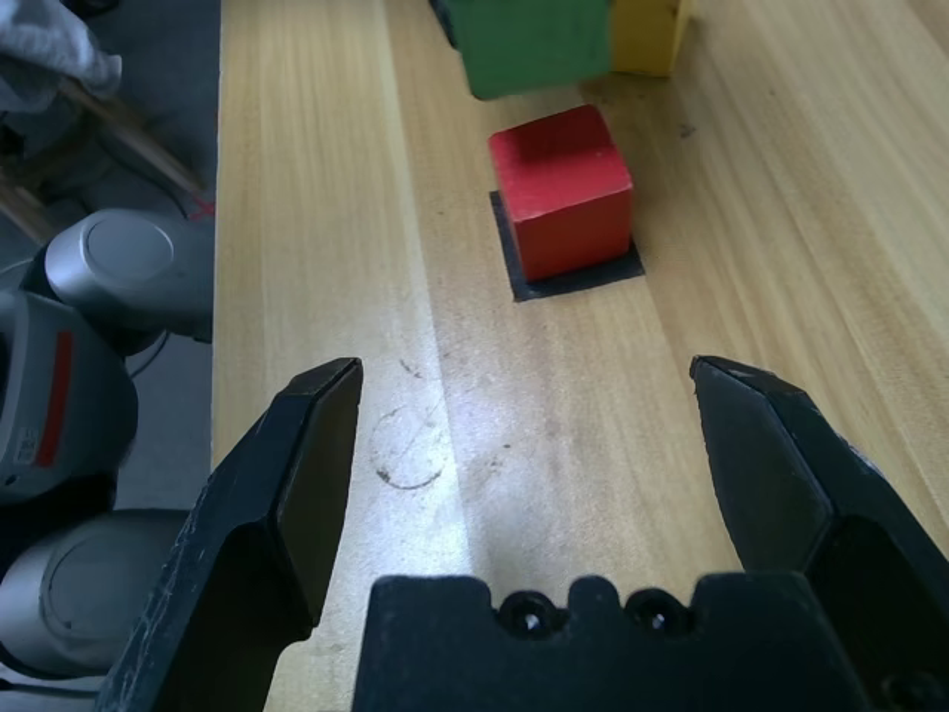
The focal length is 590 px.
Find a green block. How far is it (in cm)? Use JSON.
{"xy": [522, 45], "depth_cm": 15.5}
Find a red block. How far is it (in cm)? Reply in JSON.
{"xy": [565, 184], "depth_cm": 18.8}
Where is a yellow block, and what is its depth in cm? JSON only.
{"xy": [647, 25], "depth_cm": 22.7}
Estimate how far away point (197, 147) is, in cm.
138.5
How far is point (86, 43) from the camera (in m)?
1.047
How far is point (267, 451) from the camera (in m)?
0.088
